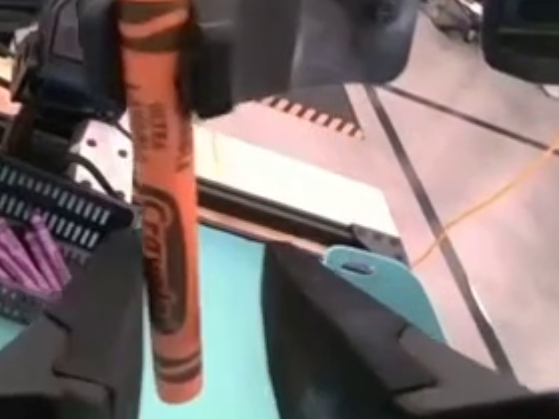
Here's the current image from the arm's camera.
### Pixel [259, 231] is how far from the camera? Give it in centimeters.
63.3 centimeters.

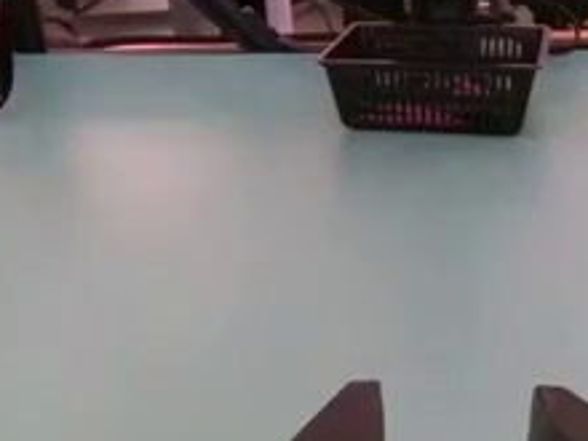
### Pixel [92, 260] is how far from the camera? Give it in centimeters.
47.3 centimeters.

